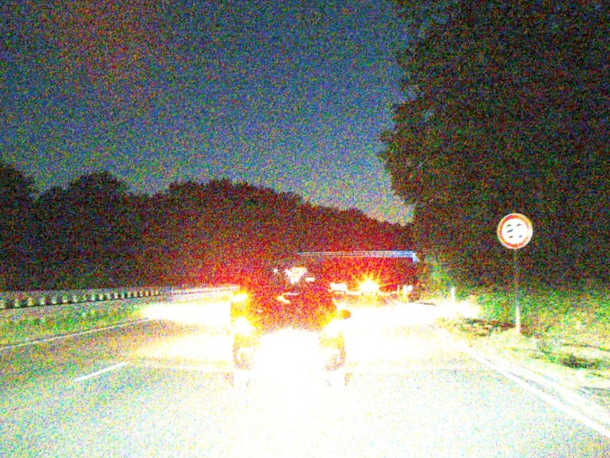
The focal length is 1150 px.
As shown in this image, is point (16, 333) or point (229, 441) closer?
point (229, 441)

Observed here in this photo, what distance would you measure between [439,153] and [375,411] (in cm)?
2672

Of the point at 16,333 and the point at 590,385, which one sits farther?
the point at 16,333

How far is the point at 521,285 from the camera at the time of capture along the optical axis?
43.4 m

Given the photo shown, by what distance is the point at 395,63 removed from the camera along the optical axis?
48.5m

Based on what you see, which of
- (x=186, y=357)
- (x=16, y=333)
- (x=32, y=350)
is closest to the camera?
(x=186, y=357)

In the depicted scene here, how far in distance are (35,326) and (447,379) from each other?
15955mm

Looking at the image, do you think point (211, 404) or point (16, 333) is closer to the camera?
point (211, 404)

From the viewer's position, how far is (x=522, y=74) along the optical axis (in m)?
37.8

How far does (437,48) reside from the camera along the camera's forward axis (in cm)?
4093

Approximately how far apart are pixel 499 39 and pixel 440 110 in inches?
125

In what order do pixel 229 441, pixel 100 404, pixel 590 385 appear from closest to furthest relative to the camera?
pixel 229 441
pixel 100 404
pixel 590 385

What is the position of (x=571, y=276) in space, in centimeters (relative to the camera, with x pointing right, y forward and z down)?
(776, 3330, 131)

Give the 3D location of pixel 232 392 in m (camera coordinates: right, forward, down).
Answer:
(-1.03, 16.31, 2.21)

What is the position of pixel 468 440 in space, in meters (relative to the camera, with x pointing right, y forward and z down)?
(1.63, 11.34, 2.01)

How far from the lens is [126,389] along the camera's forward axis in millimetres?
16785

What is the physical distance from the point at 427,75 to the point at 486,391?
3176 cm

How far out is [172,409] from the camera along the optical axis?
14076 mm

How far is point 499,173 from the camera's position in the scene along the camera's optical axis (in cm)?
4720

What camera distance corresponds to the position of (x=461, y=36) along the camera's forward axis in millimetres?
38762

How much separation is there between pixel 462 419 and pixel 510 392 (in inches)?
143

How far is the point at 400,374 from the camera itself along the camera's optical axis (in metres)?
19.9

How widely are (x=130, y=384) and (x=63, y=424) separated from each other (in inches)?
202
